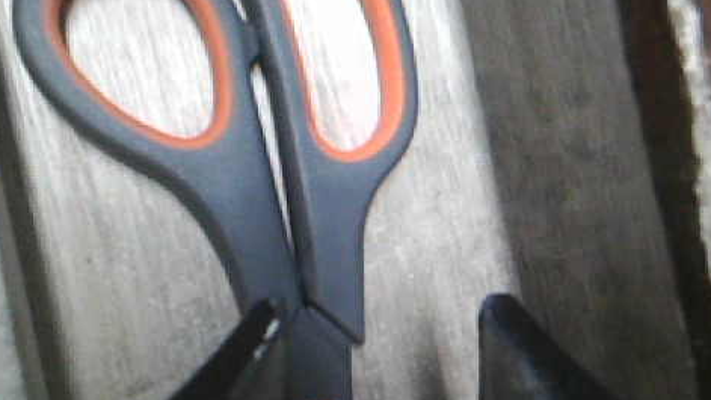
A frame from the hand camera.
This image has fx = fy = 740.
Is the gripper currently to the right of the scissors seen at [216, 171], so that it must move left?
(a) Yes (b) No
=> a
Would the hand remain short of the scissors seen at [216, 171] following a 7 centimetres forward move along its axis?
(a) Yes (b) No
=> b
